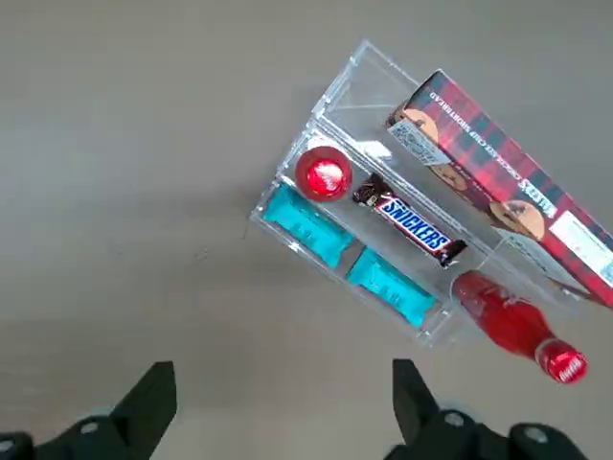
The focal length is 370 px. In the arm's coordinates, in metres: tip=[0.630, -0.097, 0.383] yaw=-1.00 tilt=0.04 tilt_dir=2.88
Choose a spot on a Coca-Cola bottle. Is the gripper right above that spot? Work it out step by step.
Coca-Cola bottle: at (325, 177)
Spot straight below the gripper: (310, 235)
Error right in the picture ≈ 0.017 m
Error up in the picture ≈ 0.077 m
Picture right, in the arm's axes = (cos(yaw), sin(yaw)) = (cos(-1.00), sin(-1.00)) = (0.540, -0.841)
Picture up, in the arm's axes = (-sin(yaw), cos(yaw)) = (0.841, 0.540)
Move = error right × picture right + error up × picture up = 0.017 × (0.540, -0.841) + 0.077 × (0.841, 0.540) = (0.074, 0.027) m
Goal = tip + move = (0.630, -0.097) + (0.074, 0.027) = (0.704, -0.070) m
Distance to move = √(0.074² + 0.027²) = 0.079 m
Lined up (within 0.02 m)? 0.079 ≥ 0.02, so no
